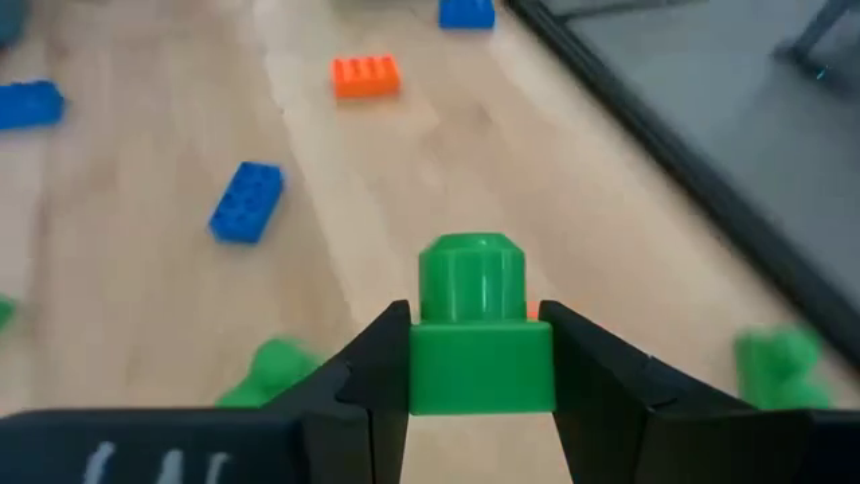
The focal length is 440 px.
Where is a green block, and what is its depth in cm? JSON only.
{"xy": [470, 330], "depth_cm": 9.1}
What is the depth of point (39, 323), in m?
0.269
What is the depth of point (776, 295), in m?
0.319
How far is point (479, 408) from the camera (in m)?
0.090
